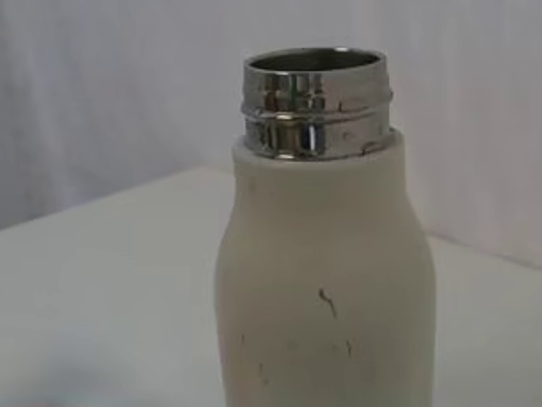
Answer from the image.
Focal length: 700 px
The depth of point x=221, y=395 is 0.421 meters.
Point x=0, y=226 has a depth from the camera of 1.073 meters.
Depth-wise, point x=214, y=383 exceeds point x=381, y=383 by 0.247 meters.
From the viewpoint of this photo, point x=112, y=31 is 0.863 meters away.
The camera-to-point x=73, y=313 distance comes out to 0.535 meters.
